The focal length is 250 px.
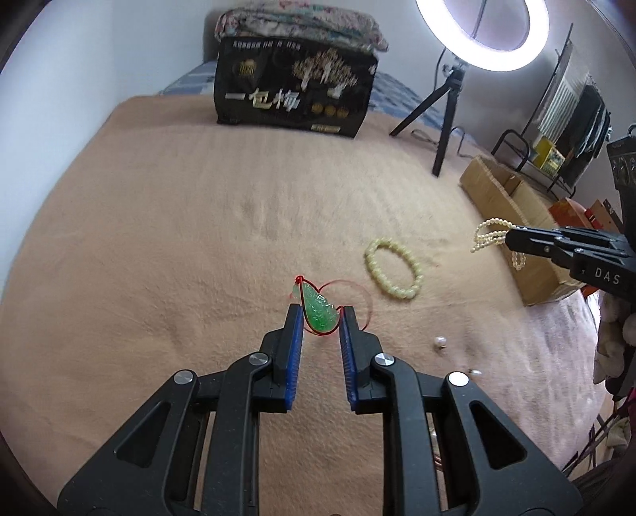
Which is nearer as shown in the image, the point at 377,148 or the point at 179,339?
the point at 179,339

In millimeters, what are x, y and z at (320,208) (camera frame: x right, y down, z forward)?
(2, -42, 244)

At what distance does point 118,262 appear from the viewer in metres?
0.154

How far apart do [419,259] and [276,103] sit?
292 millimetres

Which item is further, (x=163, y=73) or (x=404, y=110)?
(x=404, y=110)

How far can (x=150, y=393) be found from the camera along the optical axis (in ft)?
0.356

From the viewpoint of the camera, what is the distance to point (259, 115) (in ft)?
1.055

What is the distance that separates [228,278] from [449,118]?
405 millimetres

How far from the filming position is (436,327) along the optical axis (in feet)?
0.612

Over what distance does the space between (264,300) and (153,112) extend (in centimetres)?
40.5

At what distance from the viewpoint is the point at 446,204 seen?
31.4cm

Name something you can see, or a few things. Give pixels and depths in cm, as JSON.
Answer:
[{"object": "black bag", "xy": [294, 93], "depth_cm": 30.6}, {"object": "tan blanket", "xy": [167, 246], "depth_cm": 17.7}]

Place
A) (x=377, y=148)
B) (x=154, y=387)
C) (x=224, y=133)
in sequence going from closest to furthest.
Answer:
(x=154, y=387), (x=224, y=133), (x=377, y=148)

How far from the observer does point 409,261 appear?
22.5 centimetres

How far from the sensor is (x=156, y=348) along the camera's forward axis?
0.128 m

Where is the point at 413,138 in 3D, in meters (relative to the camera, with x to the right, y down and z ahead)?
(0.202, -0.239, 0.455)

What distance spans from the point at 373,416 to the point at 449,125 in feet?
1.381

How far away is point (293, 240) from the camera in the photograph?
8.32 inches
